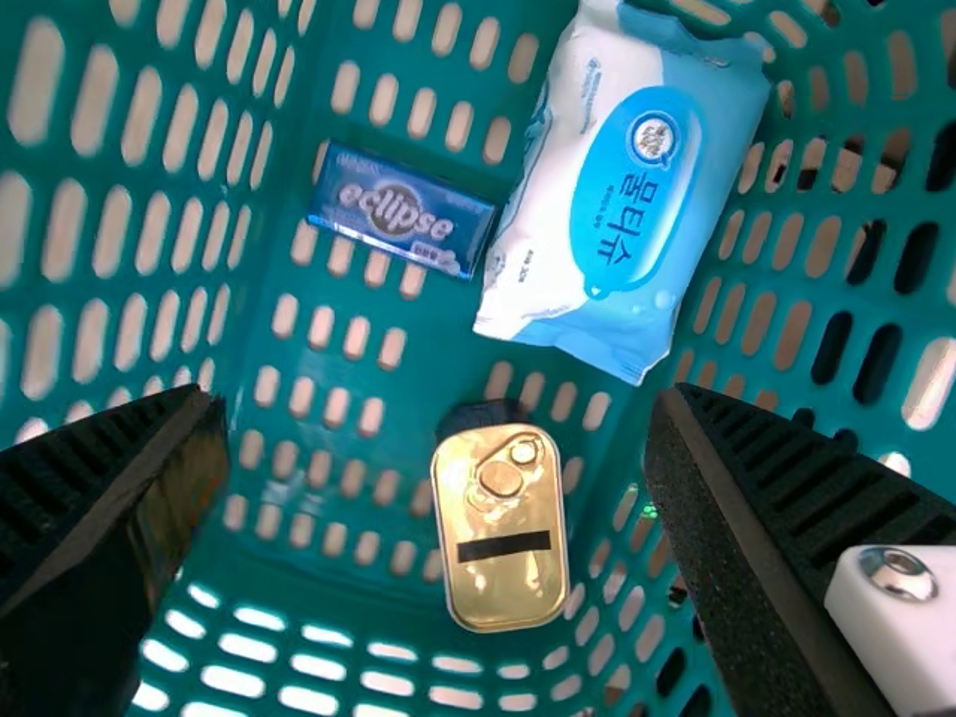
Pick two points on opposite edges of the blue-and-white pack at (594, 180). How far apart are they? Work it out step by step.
True span ≈ 8.1 cm
Endpoints: (524, 155), (714, 223)
Span in pixels = sqrt((714 - 524)^2 + (223 - 155)^2) = 202 px
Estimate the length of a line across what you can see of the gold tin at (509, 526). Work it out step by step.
True span ≈ 5.5 cm
Endpoints: (440, 535), (563, 520)
Span in pixels = sqrt((563 - 440)^2 + (535 - 520)^2) = 124 px
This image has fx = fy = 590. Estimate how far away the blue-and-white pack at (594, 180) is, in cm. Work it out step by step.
Distance from the camera = focal length * true span / span in pixels = 590 * 8.1 / 202 = 23.7 cm
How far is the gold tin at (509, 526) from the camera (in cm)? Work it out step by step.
Distance from the camera = focal length * true span / span in pixels = 590 * 5.5 / 124 = 26.2 cm
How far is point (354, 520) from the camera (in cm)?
30.8
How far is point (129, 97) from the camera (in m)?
0.153
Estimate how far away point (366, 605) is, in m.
0.311
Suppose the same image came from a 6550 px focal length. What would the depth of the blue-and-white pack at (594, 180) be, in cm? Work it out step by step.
Distance from the camera = focal length * true span / span in pixels = 6550 * 8.1 / 202 = 262.6 cm
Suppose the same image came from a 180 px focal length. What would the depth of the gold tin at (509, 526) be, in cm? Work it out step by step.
Distance from the camera = focal length * true span / span in pixels = 180 * 5.5 / 124 = 8.0 cm
